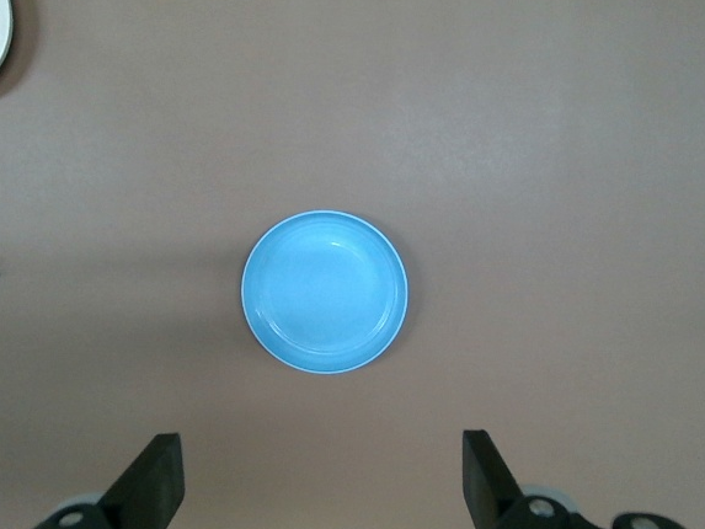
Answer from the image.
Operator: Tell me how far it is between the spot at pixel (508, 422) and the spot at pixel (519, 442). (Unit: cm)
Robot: Roughly 3.1 cm in a straight line.
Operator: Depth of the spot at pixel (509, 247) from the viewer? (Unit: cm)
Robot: About 57.1 cm.
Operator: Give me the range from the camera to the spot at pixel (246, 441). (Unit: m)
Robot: Maybe 0.623 m.
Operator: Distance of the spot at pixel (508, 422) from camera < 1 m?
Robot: Yes.
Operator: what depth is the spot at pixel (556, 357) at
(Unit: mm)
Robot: Estimated at 589 mm.
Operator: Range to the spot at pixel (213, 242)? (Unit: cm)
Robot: Looks like 58.5 cm.
